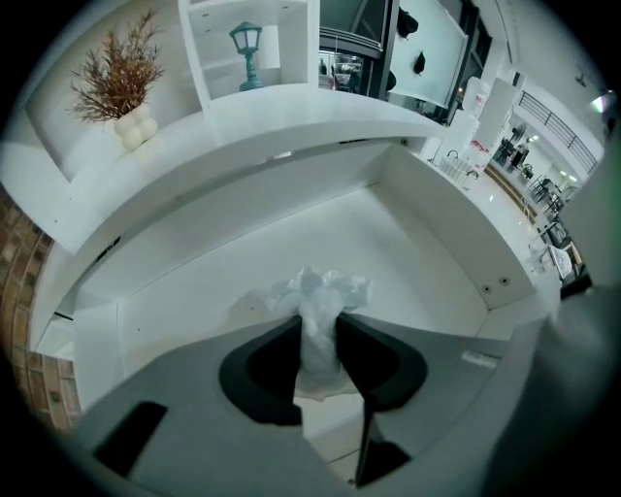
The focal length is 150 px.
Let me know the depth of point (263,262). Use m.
About 0.169 metres.

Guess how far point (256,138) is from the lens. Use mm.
Depth: 69 millimetres.

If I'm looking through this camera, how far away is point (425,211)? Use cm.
It's roughly 18.7 centimetres from the lens.

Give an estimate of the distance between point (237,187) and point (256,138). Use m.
It comes to 0.077 metres.

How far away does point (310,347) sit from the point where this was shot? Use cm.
9.6 centimetres or so.

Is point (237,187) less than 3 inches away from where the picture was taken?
Nope.

